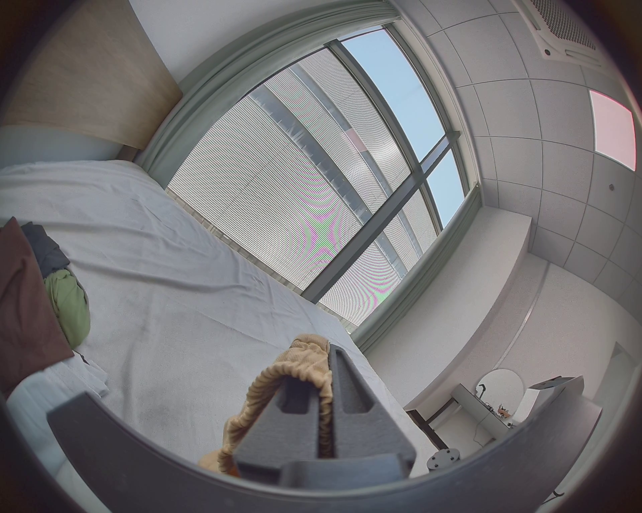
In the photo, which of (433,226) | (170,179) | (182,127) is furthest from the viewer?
(433,226)

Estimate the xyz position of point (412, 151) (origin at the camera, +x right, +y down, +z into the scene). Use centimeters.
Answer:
(88.6, -102.0, 138.9)

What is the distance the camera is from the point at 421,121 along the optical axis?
54.55 inches

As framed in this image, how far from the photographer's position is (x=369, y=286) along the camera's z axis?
1.69m

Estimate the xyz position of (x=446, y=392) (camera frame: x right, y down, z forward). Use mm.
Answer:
(1579, 1696, 1505)

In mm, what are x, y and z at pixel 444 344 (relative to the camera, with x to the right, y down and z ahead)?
(1276, 894, 1428)

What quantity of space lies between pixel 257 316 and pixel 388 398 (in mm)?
885

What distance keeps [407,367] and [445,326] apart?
595mm

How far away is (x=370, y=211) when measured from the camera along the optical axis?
1519mm

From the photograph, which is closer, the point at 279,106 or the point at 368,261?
the point at 279,106

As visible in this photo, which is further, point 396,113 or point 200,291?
point 396,113

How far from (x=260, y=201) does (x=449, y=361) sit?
7.222 ft

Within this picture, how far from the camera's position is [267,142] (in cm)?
98.0

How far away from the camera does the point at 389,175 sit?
1.46 metres

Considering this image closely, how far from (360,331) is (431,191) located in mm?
1683

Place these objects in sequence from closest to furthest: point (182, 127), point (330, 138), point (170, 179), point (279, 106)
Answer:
point (182, 127) < point (170, 179) < point (279, 106) < point (330, 138)

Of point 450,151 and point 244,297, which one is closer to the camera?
point 244,297

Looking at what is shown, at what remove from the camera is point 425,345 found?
1544 mm

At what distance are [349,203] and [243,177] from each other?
845 mm

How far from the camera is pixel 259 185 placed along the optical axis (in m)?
1.06

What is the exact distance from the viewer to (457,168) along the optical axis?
69.30 inches

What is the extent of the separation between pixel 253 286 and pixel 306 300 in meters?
0.70

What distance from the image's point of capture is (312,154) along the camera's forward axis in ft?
3.72
